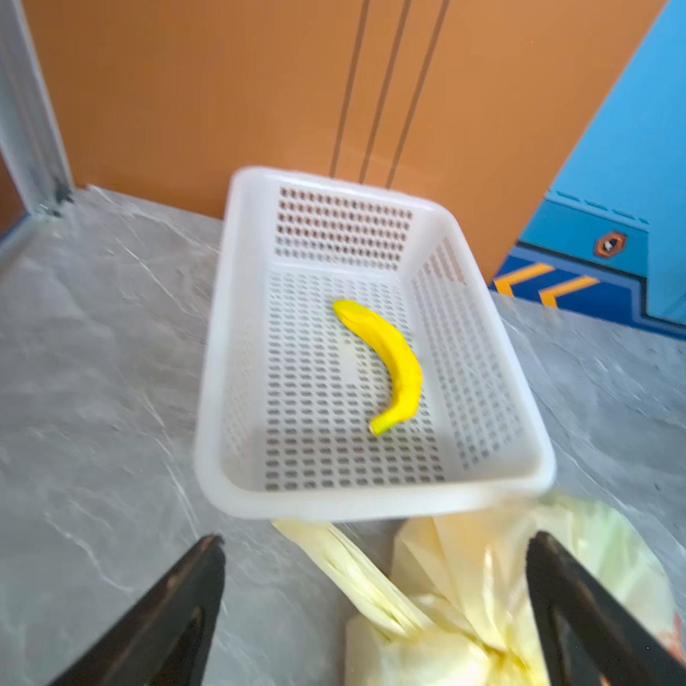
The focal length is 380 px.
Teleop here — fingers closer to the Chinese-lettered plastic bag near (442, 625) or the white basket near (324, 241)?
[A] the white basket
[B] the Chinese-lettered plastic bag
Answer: B
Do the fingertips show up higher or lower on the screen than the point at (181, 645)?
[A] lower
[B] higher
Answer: B
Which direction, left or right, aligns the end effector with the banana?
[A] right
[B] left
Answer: B
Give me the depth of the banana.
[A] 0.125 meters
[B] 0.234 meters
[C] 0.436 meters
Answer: C
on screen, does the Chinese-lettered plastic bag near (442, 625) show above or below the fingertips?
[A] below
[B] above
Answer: A
